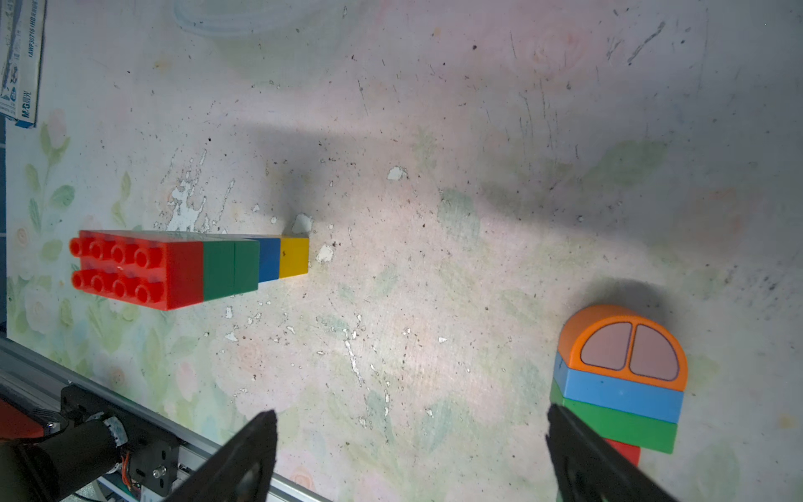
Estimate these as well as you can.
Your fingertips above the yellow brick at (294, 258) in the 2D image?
no

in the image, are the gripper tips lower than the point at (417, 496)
no

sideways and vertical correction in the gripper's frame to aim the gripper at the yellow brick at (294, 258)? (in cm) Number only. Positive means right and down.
(-9.9, 2.3)

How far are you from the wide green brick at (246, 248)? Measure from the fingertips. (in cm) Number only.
14.4

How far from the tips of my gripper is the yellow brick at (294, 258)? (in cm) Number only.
18.9

